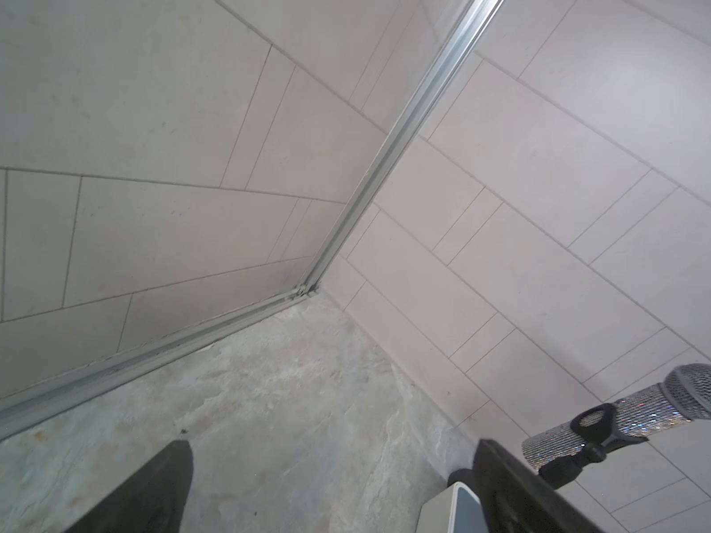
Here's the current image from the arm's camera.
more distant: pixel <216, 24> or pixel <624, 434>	pixel <624, 434>
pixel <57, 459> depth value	197 millimetres
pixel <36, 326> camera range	220 millimetres
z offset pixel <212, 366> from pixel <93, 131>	145 millimetres
